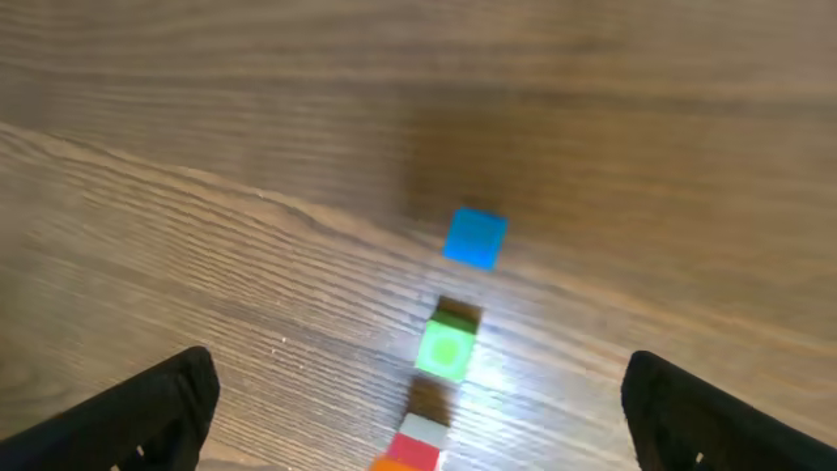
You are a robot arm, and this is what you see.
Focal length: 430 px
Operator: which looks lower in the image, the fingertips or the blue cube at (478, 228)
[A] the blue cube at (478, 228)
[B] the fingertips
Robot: B
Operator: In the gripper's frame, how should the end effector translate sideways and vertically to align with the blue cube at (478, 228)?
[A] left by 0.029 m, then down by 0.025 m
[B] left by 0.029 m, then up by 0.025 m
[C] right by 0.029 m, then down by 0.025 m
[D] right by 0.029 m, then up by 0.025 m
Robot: C
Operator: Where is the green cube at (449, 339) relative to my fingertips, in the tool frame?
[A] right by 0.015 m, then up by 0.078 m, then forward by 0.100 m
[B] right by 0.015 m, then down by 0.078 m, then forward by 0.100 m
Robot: B
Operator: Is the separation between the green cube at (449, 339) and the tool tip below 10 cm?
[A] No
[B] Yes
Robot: A
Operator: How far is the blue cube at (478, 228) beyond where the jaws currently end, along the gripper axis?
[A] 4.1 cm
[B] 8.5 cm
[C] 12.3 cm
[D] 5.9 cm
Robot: C
